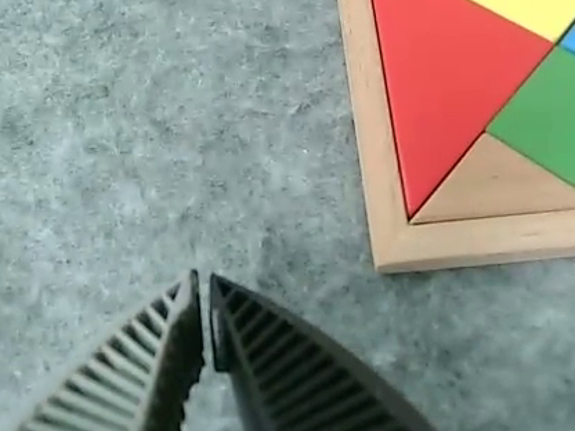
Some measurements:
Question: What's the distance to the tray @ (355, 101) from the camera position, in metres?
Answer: Around 0.179 metres.

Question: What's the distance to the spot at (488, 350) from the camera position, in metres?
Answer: Around 0.157 metres.

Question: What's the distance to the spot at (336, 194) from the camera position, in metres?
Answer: Around 0.177 metres.

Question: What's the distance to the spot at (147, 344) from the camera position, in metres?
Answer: Around 0.108 metres.

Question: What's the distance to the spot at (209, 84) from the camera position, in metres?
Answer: Around 0.190 metres.

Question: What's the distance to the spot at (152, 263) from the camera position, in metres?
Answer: Around 0.173 metres.

